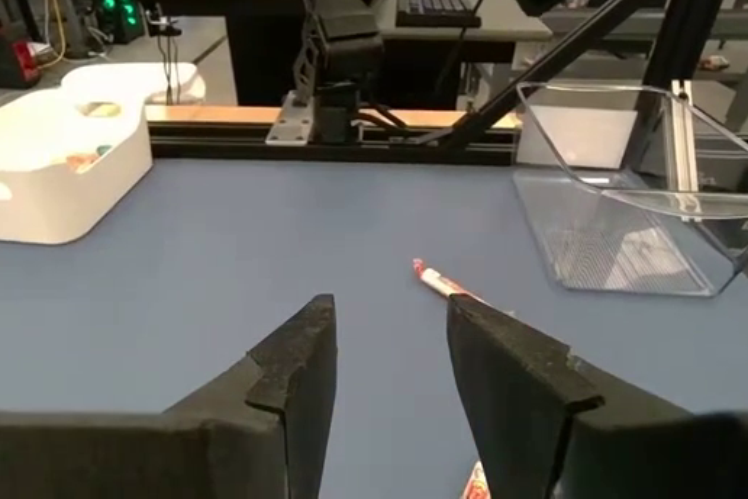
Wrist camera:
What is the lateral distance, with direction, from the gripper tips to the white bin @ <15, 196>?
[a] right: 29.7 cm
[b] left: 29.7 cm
b
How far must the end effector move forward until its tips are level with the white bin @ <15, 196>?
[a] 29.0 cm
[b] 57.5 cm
a
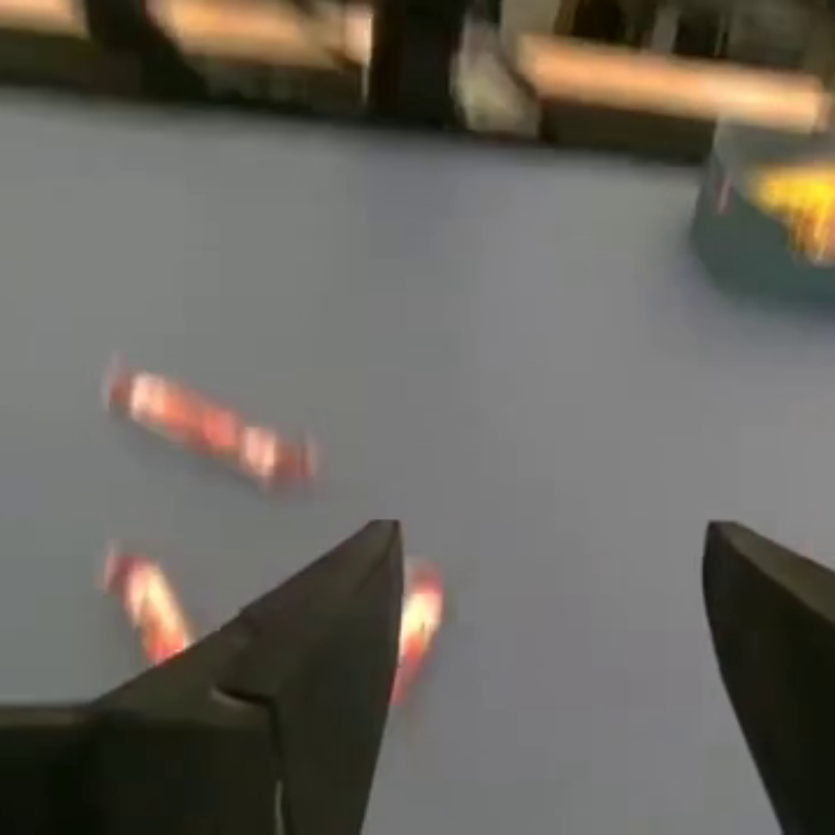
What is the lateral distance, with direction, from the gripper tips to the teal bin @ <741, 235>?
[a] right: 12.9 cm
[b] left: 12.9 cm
a
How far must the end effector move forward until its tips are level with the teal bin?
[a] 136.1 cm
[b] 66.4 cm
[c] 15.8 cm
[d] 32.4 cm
d
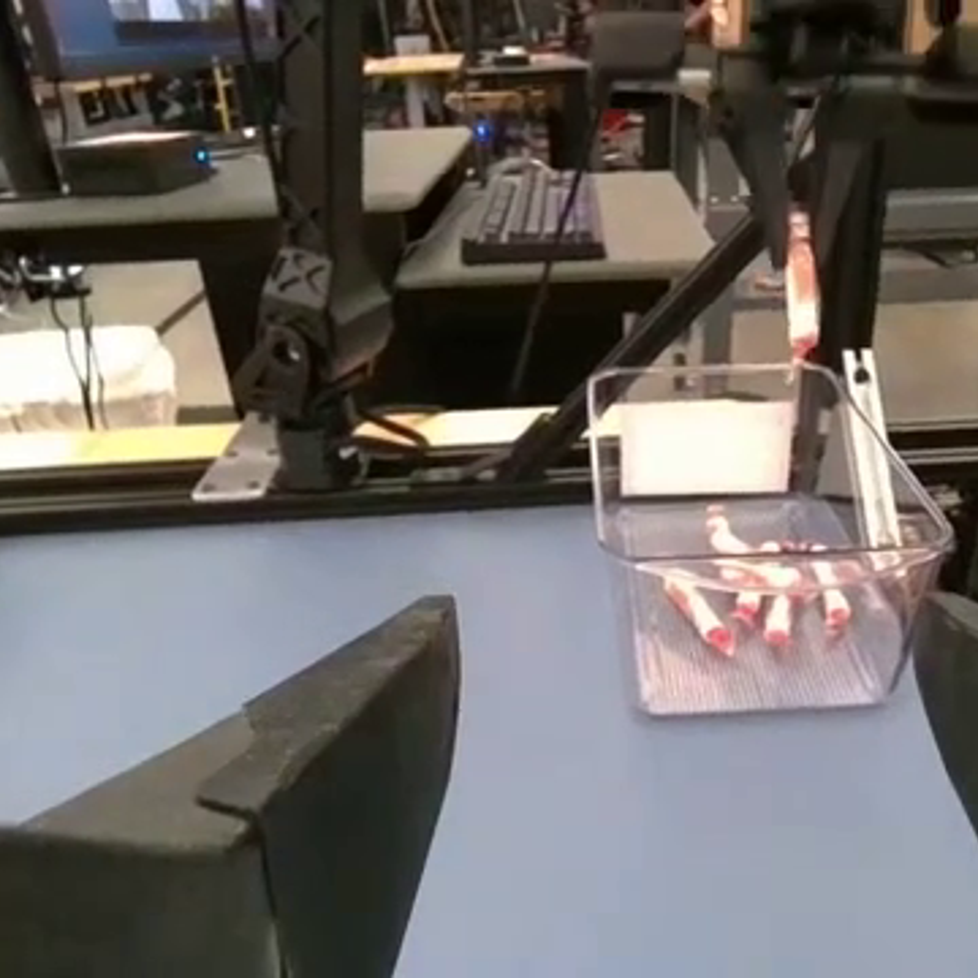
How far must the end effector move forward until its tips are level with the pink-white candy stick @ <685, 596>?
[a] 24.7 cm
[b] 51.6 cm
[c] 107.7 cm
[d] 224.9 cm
a
